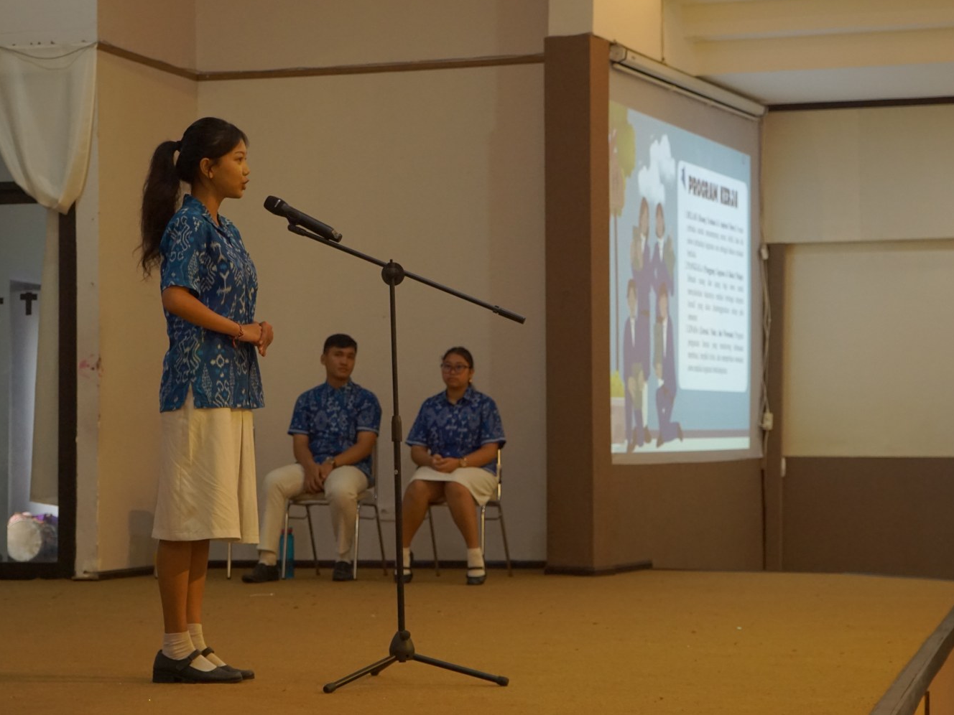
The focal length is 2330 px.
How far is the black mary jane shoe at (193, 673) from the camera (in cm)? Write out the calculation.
Edge pixels: (151, 677), (242, 676)
True span across the line of sight ~ 26.4 cm
Span in the image = sqrt((242 - 151)**2 + (677 - 676)**2) = 91 px
Distance from the camera = focal length * true span / span in the image = 2330 * 26.4 / 91 = 676.0 cm
